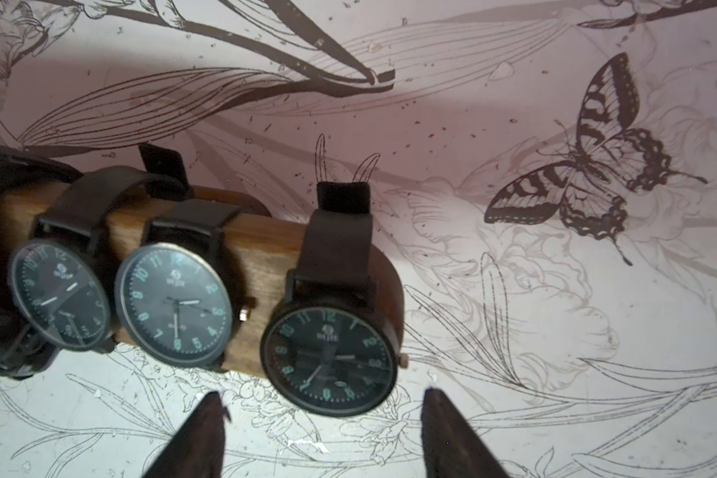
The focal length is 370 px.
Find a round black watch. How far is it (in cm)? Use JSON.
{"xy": [180, 290], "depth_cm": 11.4}
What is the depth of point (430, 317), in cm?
18.9
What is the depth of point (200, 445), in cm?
7.7
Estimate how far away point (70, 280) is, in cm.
12.2
